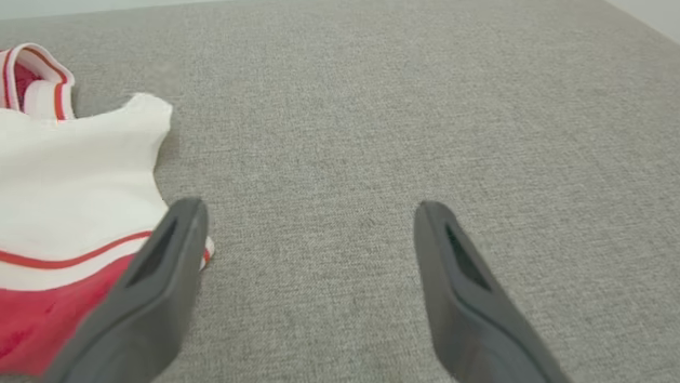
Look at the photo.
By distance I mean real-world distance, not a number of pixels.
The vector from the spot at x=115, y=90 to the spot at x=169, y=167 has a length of 8 cm.
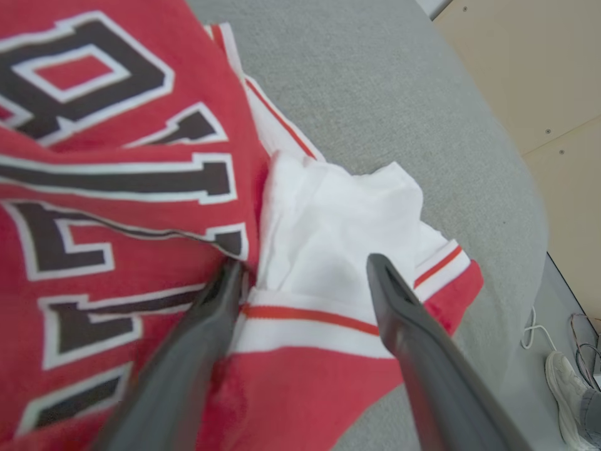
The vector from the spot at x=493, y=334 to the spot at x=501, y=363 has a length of 2 cm.
